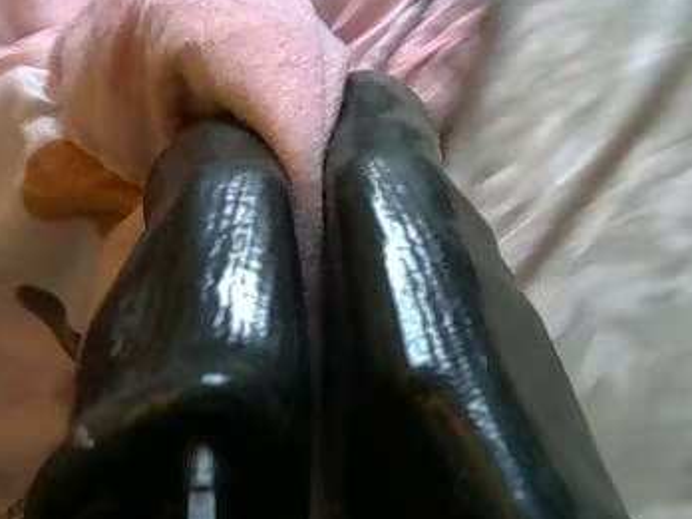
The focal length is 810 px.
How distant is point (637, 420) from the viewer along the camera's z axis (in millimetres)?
366

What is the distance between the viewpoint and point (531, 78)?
1.571ft

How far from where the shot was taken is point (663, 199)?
0.422 metres

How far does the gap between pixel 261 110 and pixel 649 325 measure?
350 millimetres

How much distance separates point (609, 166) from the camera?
0.438 metres

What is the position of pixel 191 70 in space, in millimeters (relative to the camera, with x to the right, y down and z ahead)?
(-16, -20, 80)

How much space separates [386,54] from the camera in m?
0.481

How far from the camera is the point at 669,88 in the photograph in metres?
0.458

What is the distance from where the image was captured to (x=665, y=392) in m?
0.371

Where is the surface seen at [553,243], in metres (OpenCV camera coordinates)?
(0.104, -0.009, 0.418)

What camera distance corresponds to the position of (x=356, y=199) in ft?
0.214

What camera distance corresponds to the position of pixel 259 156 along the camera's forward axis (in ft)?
0.224

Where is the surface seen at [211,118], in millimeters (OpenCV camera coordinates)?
(-14, -14, 77)

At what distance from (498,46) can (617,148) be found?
0.104 meters

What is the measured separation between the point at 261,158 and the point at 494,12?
0.479 meters
